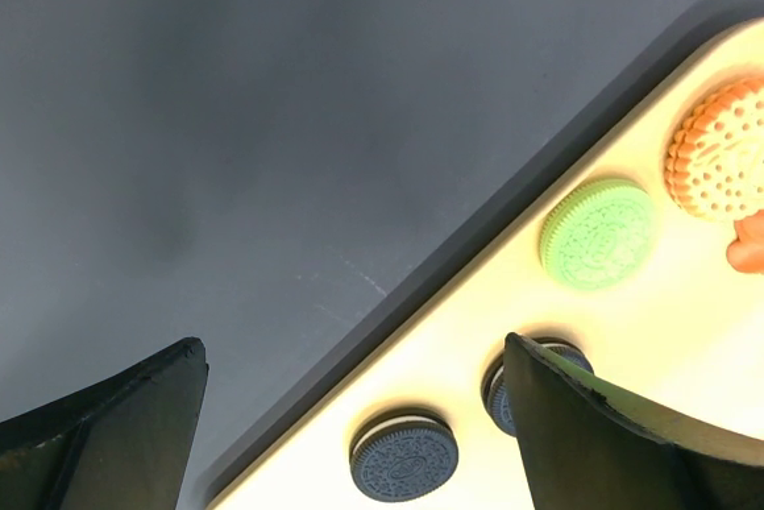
The yellow tray at (x=672, y=334) sits 22.0 cm from the camera.
The round black cookie at (x=405, y=455) sits 21.0 cm from the camera.
Relative to the end effector, the round black cookie at (x=405, y=455) falls on the right.
Relative to my fingers, the yellow tray at (x=672, y=334) is on my right.
